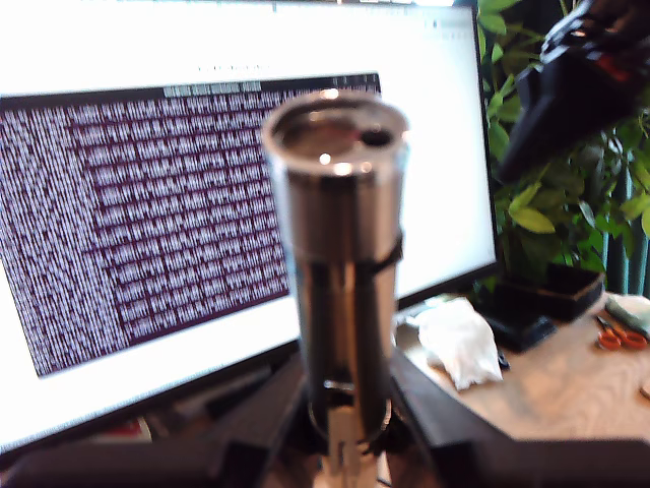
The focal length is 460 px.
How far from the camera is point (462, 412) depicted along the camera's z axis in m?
0.088

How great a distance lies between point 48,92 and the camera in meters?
0.321

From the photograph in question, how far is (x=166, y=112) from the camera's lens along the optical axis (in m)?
0.362

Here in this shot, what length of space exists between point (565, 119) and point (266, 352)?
1.018 ft

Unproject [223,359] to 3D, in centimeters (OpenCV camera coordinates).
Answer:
(-10.0, 9.5, 41.1)

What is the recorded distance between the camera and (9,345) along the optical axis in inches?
12.74

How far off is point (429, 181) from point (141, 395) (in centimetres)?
35.8

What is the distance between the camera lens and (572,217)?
630 mm

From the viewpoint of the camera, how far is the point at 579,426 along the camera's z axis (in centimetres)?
47.2

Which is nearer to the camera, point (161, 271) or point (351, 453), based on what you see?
point (351, 453)

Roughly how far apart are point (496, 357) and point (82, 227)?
1.575 ft

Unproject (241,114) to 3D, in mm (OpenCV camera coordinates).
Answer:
(-81, -119, 394)

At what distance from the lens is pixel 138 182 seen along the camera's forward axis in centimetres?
35.7

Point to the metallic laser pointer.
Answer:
(340, 225)

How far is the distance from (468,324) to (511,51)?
42.6 cm

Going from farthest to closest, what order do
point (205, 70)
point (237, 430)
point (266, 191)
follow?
1. point (266, 191)
2. point (205, 70)
3. point (237, 430)

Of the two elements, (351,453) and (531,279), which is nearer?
(351,453)

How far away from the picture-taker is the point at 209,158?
15.12 inches
